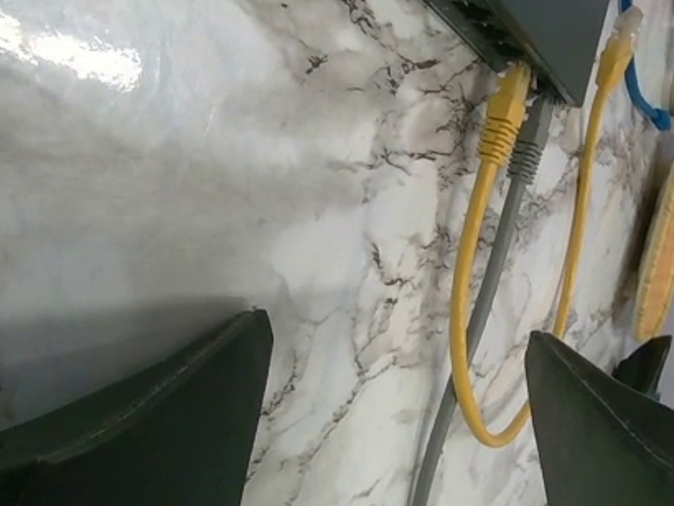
Query: Find a grey plug and give the pixel.
Result: (524, 157)
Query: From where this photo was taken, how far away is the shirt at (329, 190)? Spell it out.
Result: No shirt visible
Query: Find a yellow plug and give the pixel.
Result: (505, 112)
Query: Of point (454, 496) and point (411, 287), is the latter farther from the camera?
Result: No
